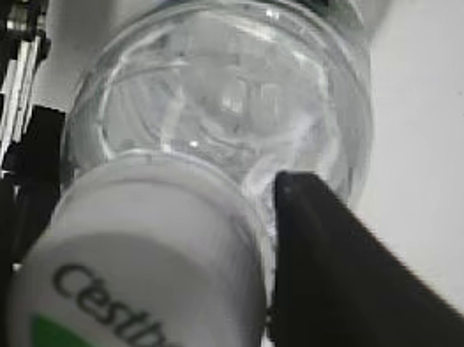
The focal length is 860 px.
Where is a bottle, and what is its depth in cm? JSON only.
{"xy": [232, 87], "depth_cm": 15.6}
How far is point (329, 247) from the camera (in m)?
0.10
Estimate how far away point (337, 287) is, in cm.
8.8
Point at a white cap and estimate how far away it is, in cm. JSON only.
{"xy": [138, 298], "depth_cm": 10.2}
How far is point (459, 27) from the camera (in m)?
0.26
